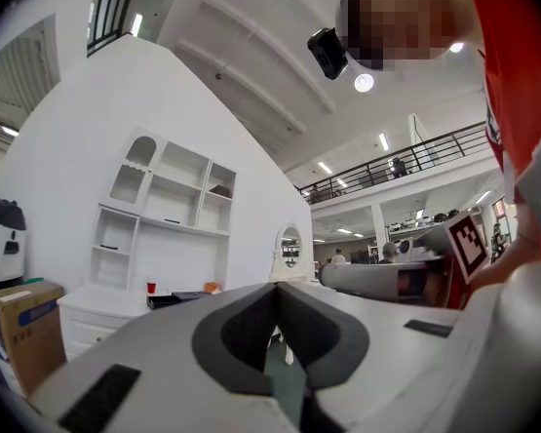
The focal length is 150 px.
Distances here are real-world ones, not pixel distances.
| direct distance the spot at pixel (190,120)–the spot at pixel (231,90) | 11 feet |
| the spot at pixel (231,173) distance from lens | 4 feet |
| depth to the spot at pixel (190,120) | 4 feet |
